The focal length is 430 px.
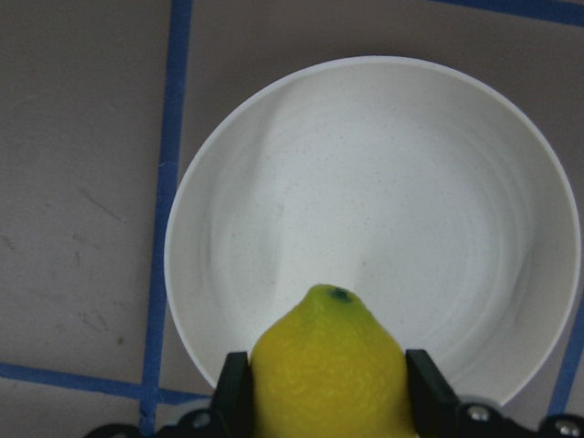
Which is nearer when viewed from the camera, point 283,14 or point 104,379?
point 283,14

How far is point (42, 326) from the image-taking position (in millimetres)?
243

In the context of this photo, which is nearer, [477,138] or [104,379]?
[477,138]

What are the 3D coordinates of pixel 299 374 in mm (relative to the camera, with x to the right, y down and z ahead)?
(2, 46, 125)

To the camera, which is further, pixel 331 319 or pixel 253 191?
pixel 253 191

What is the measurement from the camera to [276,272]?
0.228m

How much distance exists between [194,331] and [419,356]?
0.117 metres

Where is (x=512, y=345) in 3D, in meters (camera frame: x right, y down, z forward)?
(0.115, 0.066, 0.221)

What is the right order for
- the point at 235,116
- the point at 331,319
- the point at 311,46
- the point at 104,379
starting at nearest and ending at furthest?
the point at 331,319 → the point at 235,116 → the point at 311,46 → the point at 104,379

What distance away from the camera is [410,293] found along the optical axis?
229 mm

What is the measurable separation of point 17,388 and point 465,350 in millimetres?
259

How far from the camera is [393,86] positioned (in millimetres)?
196

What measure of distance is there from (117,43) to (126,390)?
0.191 meters

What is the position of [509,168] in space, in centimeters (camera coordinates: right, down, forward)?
(10.5, -2.4, 20.6)

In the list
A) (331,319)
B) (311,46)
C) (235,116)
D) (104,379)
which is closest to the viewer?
(331,319)

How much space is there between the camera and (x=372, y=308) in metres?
0.231

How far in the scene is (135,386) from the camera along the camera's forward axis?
9.83 inches

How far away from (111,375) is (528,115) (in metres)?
0.266

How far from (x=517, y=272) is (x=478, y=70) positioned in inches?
4.11

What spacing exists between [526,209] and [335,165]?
0.097 meters

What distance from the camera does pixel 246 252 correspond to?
22.5 cm

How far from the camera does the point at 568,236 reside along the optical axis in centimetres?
20.1

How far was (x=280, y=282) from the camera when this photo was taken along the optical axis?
229 mm
